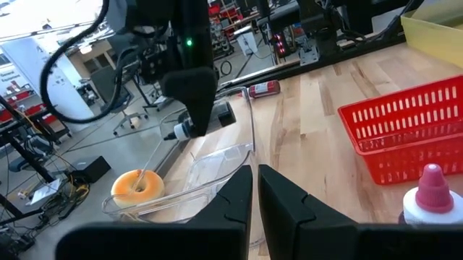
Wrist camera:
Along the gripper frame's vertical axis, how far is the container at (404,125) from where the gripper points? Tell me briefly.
Move the gripper 4.1 cm down.

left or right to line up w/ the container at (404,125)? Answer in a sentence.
Relative to the end effector, the container at (404,125) falls on the right.

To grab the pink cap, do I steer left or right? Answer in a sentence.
In the photo, the pink cap is found to the right of the gripper.

